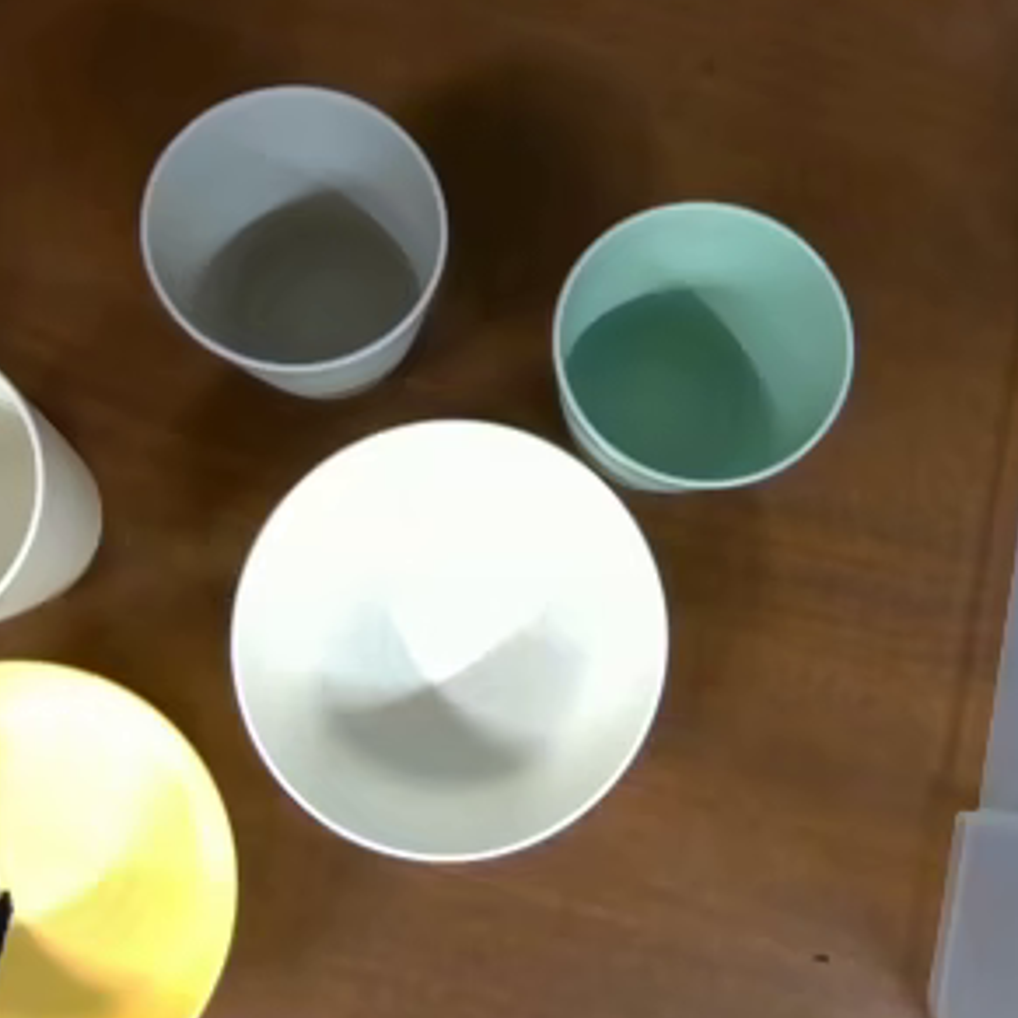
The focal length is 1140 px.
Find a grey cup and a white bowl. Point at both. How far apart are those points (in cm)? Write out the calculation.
Grey cup: at (295, 239), depth ~ 36.6 cm
White bowl: at (449, 631), depth ~ 35.8 cm
Offset across the image ~ 13.5 cm
Depth offset = 36.6 - 35.8 = 0.8 cm
Total distance = sqrt(offset across the image**2 + depth offset**2) = sqrt(13.5**2 + 0.8**2) = 13.5 cm
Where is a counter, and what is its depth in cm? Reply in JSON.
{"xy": [897, 641], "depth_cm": 37.0}
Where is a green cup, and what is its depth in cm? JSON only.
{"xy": [704, 344], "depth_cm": 37.4}
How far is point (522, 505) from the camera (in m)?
0.35
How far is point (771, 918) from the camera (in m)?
0.35
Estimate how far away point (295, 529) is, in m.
0.32
